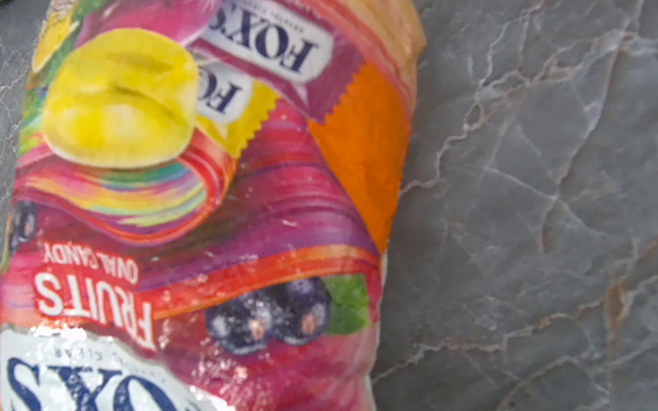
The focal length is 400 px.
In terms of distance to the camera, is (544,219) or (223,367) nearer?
(223,367)

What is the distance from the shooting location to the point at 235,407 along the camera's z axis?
0.228 feet

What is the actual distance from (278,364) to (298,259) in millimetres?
19

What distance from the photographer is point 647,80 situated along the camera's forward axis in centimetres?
9.2

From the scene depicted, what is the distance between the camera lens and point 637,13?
95mm

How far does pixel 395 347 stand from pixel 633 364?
4.8 centimetres

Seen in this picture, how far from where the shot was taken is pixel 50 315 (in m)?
0.082

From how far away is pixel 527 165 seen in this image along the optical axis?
96 mm

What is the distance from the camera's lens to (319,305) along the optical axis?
7.4 cm

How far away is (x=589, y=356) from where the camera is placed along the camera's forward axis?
0.282 ft

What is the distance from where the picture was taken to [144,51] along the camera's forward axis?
8.8 cm

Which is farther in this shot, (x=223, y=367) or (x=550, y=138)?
(x=550, y=138)

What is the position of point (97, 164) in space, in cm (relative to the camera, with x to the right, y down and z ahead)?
(-5.0, -0.8, 8.4)

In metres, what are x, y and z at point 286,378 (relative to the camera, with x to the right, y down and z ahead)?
(-0.008, 0.030, 0.071)

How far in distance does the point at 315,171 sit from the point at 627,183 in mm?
66

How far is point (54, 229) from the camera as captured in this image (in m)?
0.084

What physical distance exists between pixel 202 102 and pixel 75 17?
1.95 inches

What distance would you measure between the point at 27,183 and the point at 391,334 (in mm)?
94

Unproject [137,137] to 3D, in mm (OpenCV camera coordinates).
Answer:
(-40, -13, 83)

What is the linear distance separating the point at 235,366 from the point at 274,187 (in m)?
0.033
